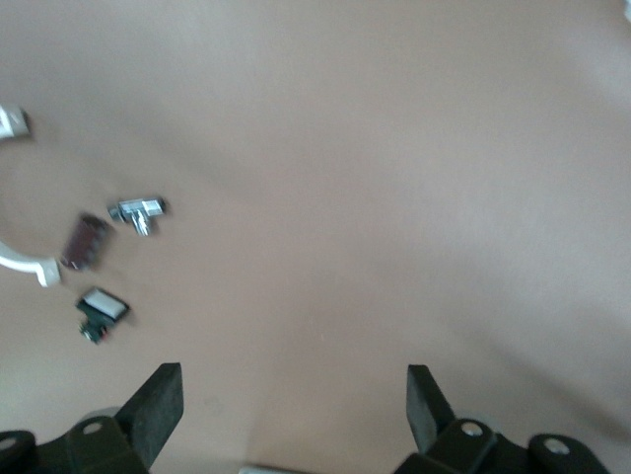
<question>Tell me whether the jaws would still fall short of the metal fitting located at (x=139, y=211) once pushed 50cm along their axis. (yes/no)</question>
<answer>no</answer>
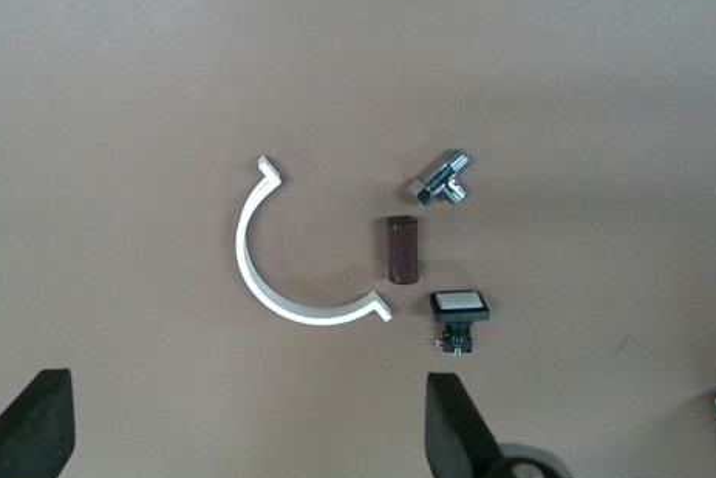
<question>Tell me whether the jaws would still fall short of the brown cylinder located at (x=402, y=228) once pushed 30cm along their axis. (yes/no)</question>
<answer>yes</answer>
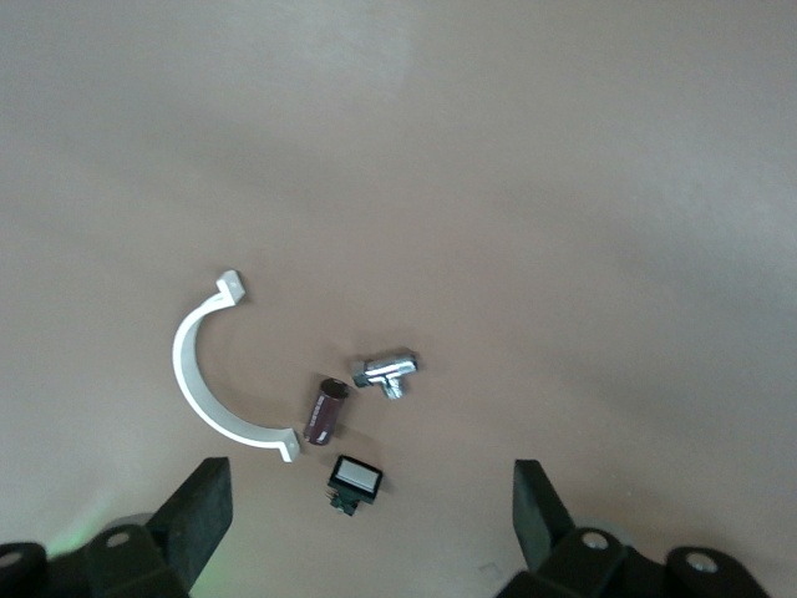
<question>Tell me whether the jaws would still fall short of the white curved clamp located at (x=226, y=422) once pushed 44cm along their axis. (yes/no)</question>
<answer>no</answer>
